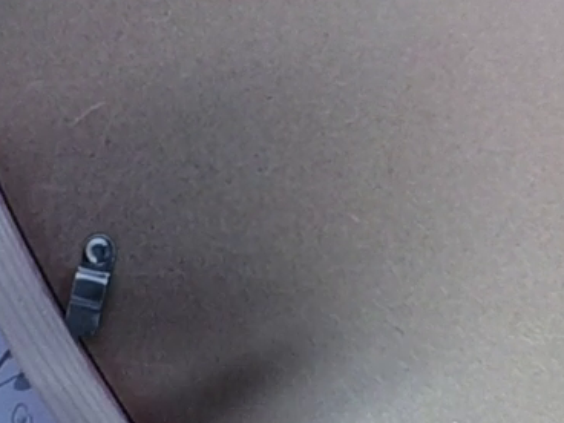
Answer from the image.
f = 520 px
Taking 72mm as the threshold, is the spot at (413, 201) beyond it from the camera? True or false? -> True.
The spot at (77, 59) vs the spot at (463, 45), which is nearer the lens? Tell me briefly. -> Looks like the spot at (77, 59).
Is the spot at (229, 238) in excess of 300mm from the lens? True or false? -> False.
Distance from the spot at (77, 59) to the spot at (200, 365)? Tell me briefly. -> Looks like 80mm.
Distance between the spot at (413, 201) and the spot at (72, 250) please
Tell me briefly. -> approx 90mm
